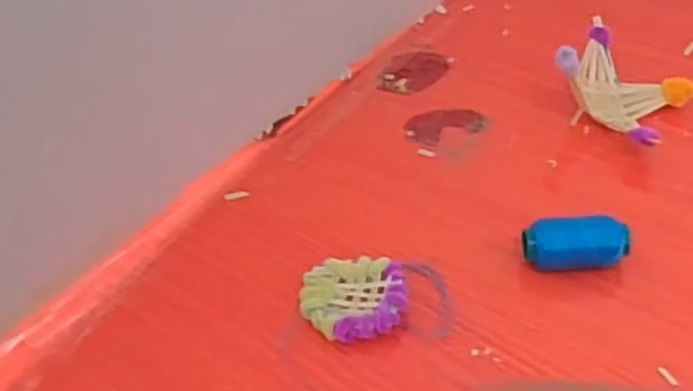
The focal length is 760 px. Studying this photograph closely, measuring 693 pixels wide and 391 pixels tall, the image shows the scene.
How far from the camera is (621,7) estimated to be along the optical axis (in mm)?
613

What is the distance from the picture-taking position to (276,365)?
0.397 meters

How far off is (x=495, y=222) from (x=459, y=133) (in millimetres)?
86

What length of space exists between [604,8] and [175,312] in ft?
1.373

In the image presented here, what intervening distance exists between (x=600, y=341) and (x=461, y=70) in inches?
9.97

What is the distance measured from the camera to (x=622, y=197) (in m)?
0.462

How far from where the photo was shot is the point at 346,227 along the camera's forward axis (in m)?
0.465

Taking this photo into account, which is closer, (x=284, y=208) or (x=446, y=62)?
(x=284, y=208)

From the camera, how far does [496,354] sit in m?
0.384

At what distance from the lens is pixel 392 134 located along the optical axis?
522 mm

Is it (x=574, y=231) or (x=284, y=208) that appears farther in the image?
(x=284, y=208)

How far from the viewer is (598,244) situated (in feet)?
1.332

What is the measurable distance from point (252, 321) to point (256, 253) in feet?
0.161

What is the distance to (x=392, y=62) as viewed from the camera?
0.589m

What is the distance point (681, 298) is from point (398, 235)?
0.158m

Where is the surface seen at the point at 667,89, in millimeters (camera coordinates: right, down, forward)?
(216, -71, 512)

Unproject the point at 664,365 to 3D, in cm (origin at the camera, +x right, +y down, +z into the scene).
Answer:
(15.6, 8.3, 37.3)

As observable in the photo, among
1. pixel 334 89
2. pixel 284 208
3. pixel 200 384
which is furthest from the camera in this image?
pixel 334 89

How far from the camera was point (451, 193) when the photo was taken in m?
0.477

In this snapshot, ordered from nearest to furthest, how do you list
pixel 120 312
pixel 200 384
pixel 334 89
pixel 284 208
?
pixel 200 384, pixel 120 312, pixel 284 208, pixel 334 89

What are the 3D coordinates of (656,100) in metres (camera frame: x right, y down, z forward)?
(0.209, -0.064, 0.512)
